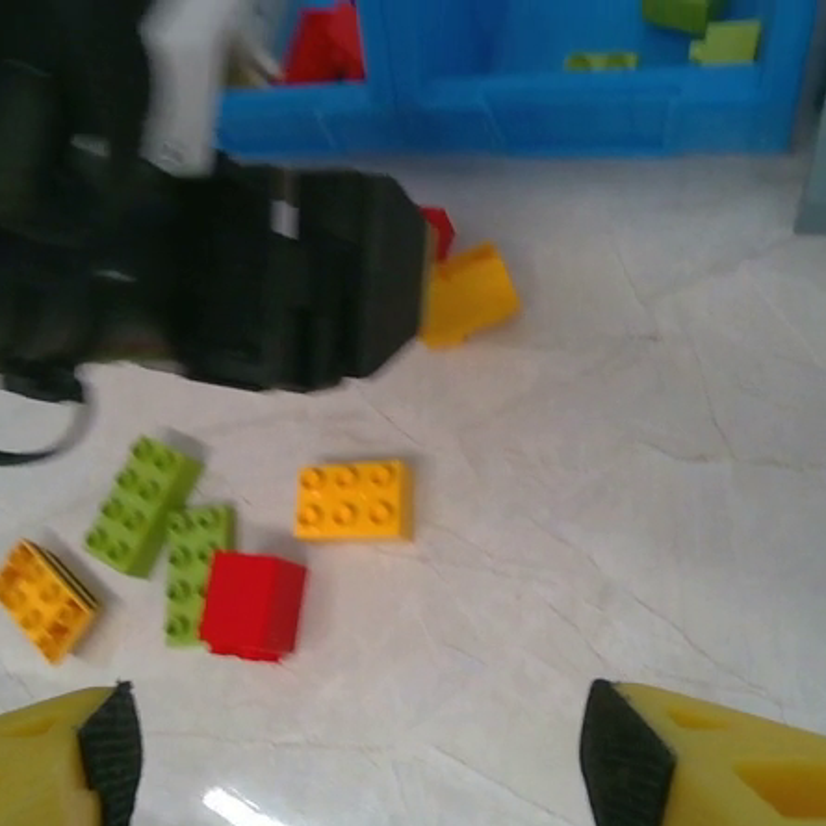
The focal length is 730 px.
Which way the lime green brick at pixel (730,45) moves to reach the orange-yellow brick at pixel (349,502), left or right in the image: left.
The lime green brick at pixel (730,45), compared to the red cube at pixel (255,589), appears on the right side in the image.
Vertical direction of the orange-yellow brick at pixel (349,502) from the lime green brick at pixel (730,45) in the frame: down
